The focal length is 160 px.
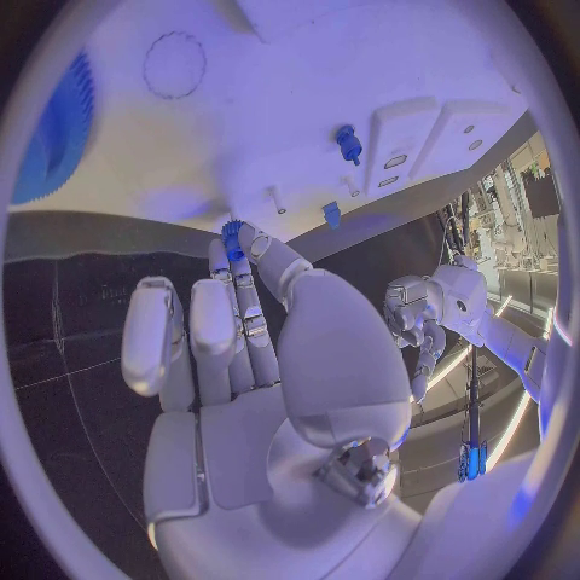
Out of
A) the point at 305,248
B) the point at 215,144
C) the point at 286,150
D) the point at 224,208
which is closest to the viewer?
the point at 215,144

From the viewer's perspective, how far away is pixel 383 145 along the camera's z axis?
0.093 metres

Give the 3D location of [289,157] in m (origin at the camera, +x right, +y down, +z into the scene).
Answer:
(0.003, -0.074, 0.100)

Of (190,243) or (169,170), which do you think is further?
(190,243)

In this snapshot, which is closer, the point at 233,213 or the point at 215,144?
the point at 215,144

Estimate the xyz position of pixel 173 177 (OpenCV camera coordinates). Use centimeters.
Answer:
(-6.7, -5.4, 7.6)

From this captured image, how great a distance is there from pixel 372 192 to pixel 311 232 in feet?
0.432

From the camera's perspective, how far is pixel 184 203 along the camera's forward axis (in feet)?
0.334

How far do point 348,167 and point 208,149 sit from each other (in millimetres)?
119

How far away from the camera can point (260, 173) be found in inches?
4.21

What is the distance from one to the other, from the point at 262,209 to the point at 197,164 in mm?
87

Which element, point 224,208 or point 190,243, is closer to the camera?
point 224,208

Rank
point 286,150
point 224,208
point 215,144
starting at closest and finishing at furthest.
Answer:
point 215,144 < point 286,150 < point 224,208

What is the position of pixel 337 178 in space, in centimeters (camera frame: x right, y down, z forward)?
(5.2, -8.8, 14.2)

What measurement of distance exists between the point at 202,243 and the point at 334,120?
0.168m

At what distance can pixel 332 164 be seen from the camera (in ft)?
0.396

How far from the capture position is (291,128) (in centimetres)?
7.7

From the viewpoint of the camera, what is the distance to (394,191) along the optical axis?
198 millimetres

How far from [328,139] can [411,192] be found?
0.782ft

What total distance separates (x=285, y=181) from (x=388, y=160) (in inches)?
3.77

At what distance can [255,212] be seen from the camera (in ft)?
0.519

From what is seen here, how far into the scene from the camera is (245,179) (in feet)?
0.353

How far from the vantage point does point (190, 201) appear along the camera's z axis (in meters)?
0.103
